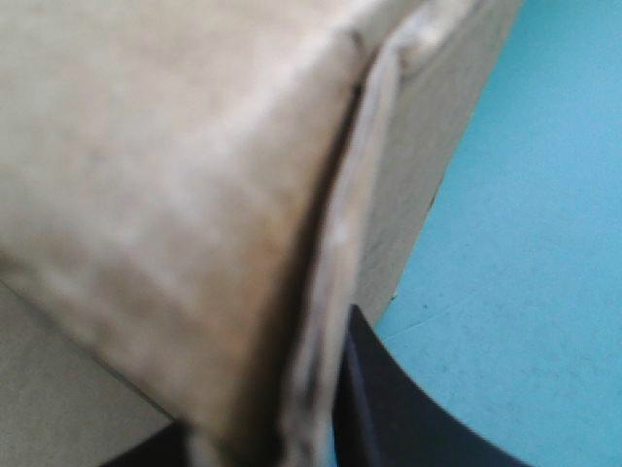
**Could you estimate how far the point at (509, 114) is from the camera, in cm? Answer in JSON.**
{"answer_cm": 26.7}

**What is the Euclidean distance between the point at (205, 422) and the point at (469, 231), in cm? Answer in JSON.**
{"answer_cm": 19.0}

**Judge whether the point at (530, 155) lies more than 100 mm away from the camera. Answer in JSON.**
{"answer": true}

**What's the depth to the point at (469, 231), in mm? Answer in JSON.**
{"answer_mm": 234}

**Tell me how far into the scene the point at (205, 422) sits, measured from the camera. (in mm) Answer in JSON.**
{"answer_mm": 69}

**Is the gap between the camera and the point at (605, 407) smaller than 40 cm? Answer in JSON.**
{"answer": true}

